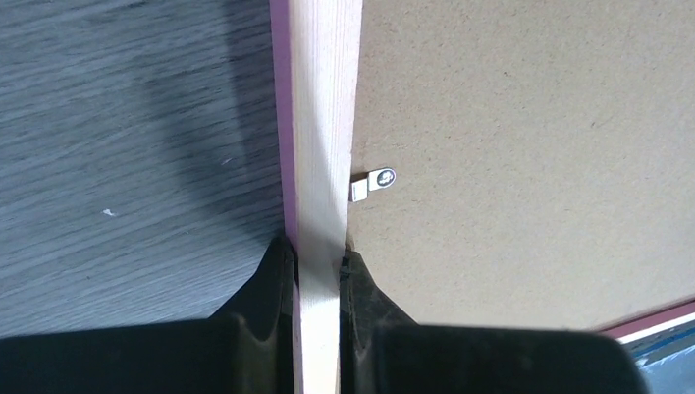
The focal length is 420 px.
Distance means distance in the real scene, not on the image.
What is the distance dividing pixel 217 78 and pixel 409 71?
5.3 cm

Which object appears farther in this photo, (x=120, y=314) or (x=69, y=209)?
(x=120, y=314)

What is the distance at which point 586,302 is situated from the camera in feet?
0.87

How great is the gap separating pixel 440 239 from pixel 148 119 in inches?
4.70

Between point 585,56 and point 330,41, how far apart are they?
0.302 feet

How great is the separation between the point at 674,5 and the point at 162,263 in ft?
0.61

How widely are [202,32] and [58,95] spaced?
0.04m

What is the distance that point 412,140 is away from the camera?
13.8 centimetres

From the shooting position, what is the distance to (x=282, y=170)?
5.04 inches

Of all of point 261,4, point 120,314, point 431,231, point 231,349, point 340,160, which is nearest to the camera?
point 231,349

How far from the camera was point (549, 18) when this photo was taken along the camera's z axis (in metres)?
0.13

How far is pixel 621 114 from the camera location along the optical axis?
0.17 metres

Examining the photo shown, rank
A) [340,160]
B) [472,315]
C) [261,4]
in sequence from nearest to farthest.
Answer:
[261,4]
[340,160]
[472,315]

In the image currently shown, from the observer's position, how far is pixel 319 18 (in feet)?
0.31

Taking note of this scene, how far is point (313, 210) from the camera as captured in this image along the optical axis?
12.5 centimetres

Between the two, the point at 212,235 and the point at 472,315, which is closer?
the point at 212,235

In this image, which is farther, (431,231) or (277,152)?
(431,231)

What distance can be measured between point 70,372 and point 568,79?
0.516ft

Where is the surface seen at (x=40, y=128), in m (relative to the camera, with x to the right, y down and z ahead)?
(-0.072, -0.016, 0.097)

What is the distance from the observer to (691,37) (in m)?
0.15

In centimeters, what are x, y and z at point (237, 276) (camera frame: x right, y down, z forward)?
(-4.1, 2.9, 15.4)

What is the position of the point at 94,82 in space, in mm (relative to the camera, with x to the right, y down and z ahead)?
(-58, -26, 95)

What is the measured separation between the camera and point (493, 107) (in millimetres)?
141
